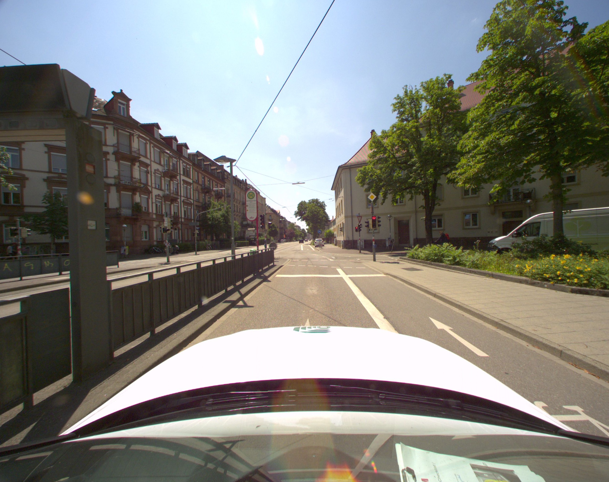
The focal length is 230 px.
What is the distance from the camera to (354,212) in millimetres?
28410

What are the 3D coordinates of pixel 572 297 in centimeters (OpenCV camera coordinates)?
(552, 119, 476)

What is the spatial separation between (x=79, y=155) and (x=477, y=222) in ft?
91.4

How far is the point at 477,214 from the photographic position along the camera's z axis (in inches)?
880

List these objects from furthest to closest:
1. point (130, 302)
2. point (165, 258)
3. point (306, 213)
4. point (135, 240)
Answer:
point (306, 213), point (135, 240), point (165, 258), point (130, 302)

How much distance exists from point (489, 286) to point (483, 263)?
3333mm

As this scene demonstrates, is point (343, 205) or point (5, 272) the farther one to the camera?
point (343, 205)

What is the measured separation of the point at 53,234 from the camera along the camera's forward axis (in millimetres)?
21091

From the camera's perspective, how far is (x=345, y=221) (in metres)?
28.8

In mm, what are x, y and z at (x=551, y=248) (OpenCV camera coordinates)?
(7940, 281, 7469)

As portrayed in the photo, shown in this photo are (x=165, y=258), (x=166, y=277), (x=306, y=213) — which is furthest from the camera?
(x=306, y=213)

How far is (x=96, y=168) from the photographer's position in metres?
2.55

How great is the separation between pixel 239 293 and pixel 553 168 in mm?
11756

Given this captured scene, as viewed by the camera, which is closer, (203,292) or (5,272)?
(203,292)

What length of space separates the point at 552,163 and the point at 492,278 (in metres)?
5.36

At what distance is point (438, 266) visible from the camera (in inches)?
411

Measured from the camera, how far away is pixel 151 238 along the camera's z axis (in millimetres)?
30818

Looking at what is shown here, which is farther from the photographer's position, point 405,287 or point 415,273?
point 415,273

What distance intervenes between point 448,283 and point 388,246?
697 inches

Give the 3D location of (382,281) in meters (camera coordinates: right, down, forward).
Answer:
(2.70, 1.49, 8.29)

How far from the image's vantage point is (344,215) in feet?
94.8

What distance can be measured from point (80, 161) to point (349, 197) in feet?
90.6

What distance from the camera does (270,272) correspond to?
10.0 meters
